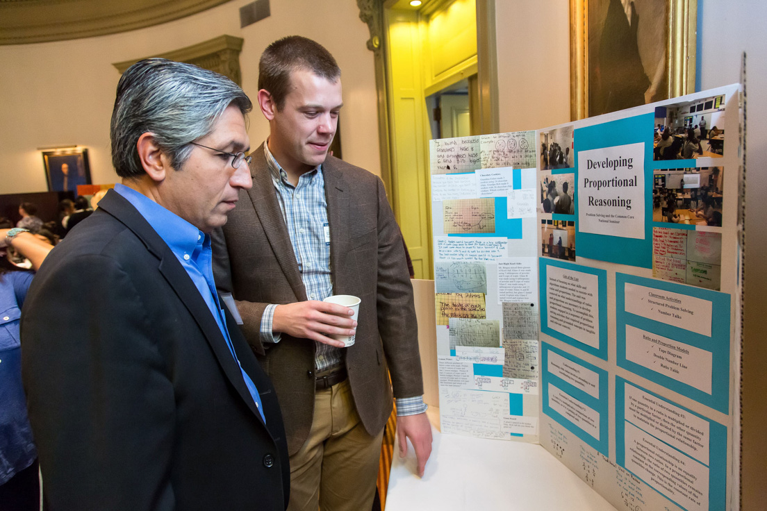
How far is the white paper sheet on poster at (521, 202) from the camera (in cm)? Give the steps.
Opposite edges: (521, 189), (521, 218)
Physical size ≈ 8.7 cm
Apparent size = 218 - 189 = 29 px
Focal length ≈ 440 px
Distance from the camera = focal length × physical size / apparent size = 440 × 8.7 / 29 = 132.0 cm
